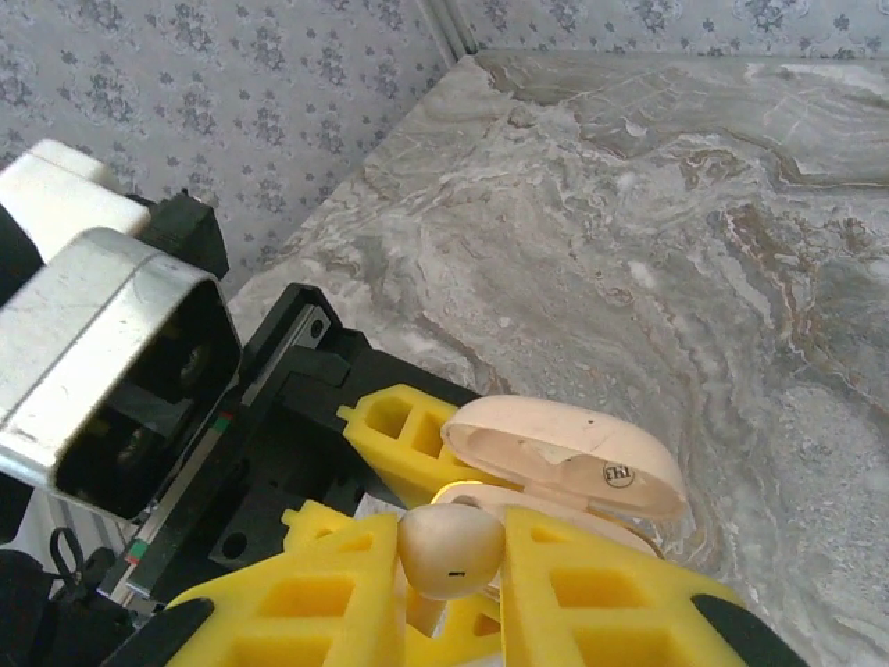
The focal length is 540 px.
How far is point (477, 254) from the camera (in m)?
0.516
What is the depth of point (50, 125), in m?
0.538
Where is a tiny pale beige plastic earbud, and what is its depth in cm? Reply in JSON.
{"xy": [452, 545], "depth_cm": 8.3}
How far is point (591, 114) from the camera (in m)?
0.562
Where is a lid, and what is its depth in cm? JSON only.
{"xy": [572, 455], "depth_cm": 10.9}
